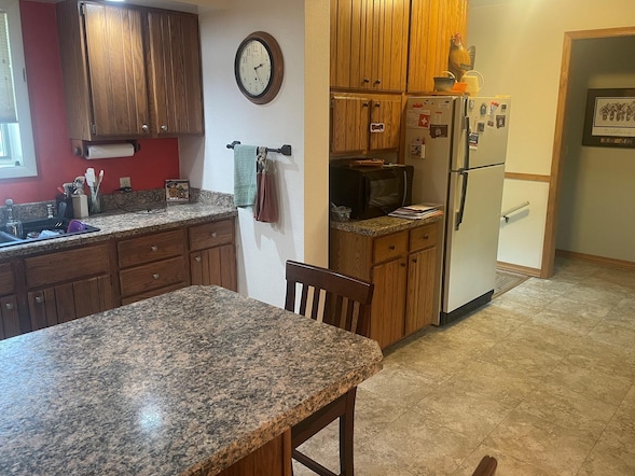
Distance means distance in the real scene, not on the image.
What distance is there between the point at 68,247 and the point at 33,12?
56.8 inches

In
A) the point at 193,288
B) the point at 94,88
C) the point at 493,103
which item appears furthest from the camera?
the point at 493,103

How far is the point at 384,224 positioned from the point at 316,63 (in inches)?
40.2

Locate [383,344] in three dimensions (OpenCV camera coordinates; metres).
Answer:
(0.42, 0.68, 3.27)

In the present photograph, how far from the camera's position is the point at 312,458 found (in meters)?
2.32

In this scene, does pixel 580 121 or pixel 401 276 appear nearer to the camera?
pixel 401 276

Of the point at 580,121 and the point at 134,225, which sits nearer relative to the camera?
the point at 134,225

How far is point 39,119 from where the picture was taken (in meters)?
3.10

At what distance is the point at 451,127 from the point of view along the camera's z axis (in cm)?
337

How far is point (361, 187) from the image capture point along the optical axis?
3135 millimetres

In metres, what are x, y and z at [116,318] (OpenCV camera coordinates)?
(-0.63, 0.25, 1.61)

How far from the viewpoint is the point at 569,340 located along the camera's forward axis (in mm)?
3526

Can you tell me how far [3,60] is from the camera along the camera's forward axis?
2.91 metres

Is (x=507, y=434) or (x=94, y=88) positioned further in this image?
(x=94, y=88)

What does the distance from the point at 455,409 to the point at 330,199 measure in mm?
1463

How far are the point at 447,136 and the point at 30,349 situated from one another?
2767mm

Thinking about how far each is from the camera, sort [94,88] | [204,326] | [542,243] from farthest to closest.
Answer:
[542,243]
[94,88]
[204,326]

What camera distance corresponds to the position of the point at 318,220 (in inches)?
121

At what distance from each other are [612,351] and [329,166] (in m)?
2.24

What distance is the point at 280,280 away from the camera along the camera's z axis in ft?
10.6

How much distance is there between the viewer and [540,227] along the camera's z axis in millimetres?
4796

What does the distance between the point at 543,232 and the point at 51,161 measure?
4145 mm

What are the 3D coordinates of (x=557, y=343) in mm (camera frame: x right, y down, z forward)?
(1657, 724, 3495)
